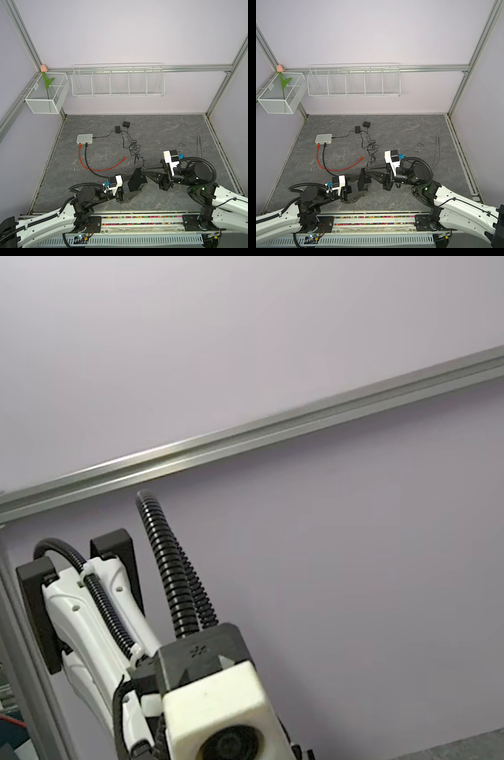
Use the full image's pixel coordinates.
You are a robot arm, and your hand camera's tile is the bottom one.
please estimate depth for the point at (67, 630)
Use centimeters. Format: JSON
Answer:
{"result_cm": 47.3}
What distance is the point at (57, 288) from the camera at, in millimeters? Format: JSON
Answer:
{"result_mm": 666}
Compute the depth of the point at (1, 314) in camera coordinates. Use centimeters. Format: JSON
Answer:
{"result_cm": 67.6}
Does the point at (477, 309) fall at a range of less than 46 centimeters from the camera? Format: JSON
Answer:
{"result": false}
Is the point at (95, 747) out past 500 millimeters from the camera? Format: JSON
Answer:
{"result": true}
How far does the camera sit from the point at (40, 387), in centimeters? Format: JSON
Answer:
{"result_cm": 68.7}
